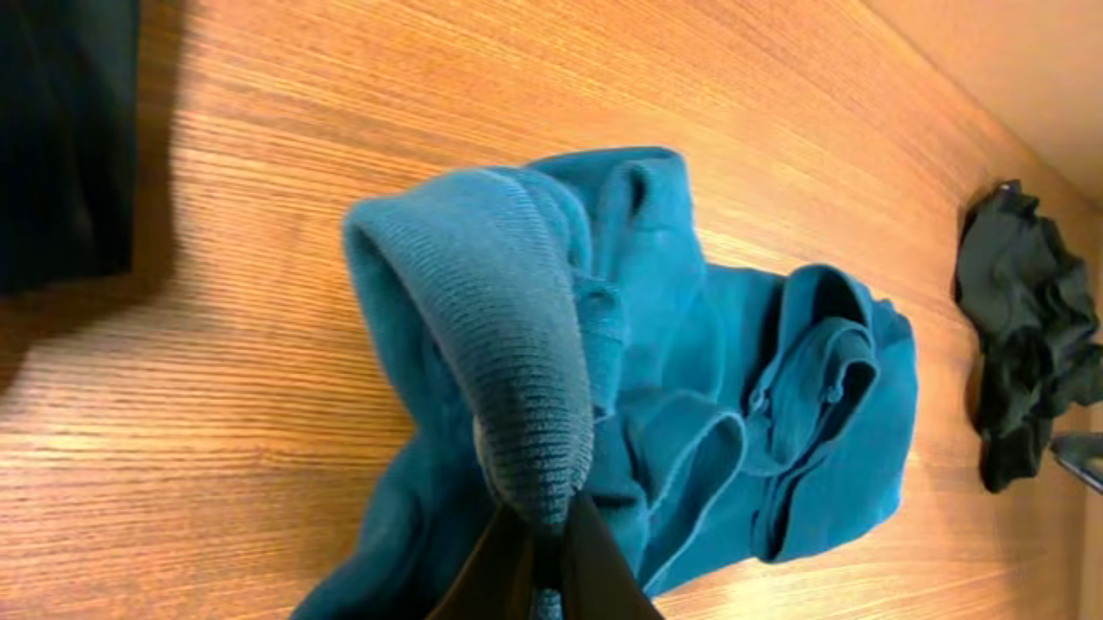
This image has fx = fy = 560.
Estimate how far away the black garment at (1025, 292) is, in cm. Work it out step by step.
True size ~ 28.8 cm
Edge pixels: (1010, 185), (1046, 442)
Size in the image = sqrt((1046 - 1010)**2 + (442 - 185)**2) = 260 px
Distance from the camera = focal length * true size / size in the image = 560 * 28.8 / 260 = 62.0 cm
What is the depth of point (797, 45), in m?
0.411
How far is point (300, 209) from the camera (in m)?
0.226
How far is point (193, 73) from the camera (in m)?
0.205
